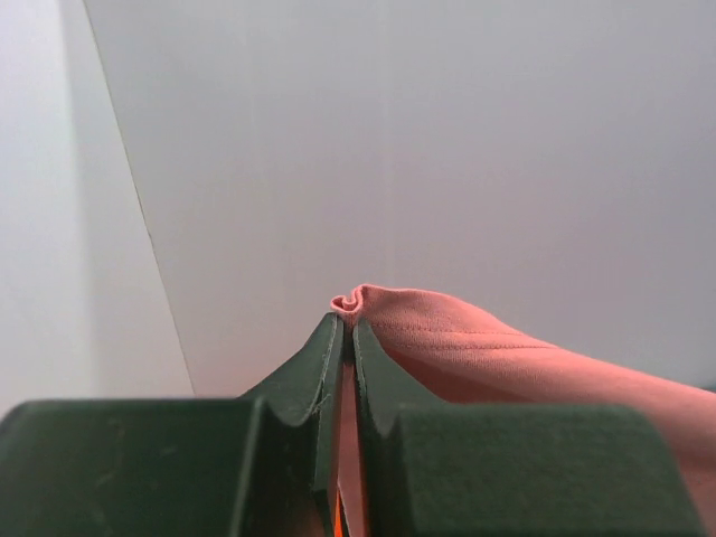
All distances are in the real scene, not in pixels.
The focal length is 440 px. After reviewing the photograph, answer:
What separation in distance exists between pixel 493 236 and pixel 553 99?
0.736 ft

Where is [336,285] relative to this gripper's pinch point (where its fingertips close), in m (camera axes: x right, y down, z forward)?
(-0.021, 0.005, 0.601)

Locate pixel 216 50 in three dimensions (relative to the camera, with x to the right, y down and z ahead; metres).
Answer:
(-0.183, -0.306, 0.601)

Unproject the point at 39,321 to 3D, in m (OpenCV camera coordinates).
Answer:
(-0.309, 0.049, 0.433)

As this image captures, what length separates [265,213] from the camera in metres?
0.693

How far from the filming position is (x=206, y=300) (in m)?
0.746

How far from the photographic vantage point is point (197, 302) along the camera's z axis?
2.449 feet

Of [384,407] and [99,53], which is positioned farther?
[99,53]

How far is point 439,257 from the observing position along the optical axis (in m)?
0.740

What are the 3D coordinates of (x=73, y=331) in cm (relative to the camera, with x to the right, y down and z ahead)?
(-30.6, 6.6, 48.2)

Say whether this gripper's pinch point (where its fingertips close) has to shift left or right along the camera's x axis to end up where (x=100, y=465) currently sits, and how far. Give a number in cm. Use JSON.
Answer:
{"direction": "left", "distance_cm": 1.6}

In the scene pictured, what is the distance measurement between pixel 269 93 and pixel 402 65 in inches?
7.63

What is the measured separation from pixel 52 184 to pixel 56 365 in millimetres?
196

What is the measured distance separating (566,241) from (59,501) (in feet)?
2.675

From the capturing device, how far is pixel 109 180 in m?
0.592

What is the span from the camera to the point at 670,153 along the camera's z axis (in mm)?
693

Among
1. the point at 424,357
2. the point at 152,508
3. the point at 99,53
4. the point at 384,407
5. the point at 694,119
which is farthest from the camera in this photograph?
the point at 694,119

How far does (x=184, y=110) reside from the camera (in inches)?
24.72

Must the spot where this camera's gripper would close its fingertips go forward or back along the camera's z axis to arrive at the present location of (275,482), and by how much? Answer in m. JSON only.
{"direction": "back", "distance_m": 0.109}

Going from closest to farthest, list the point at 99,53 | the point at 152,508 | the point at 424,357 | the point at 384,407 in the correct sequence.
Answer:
the point at 152,508
the point at 384,407
the point at 424,357
the point at 99,53

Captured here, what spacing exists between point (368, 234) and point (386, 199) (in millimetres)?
63

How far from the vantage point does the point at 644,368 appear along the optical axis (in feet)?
2.805

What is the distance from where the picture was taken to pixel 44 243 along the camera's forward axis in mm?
454

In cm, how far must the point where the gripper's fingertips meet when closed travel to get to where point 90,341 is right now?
47.6

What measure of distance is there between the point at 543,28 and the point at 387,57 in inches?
8.82

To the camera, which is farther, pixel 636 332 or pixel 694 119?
pixel 636 332

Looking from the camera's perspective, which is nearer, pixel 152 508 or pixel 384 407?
pixel 152 508
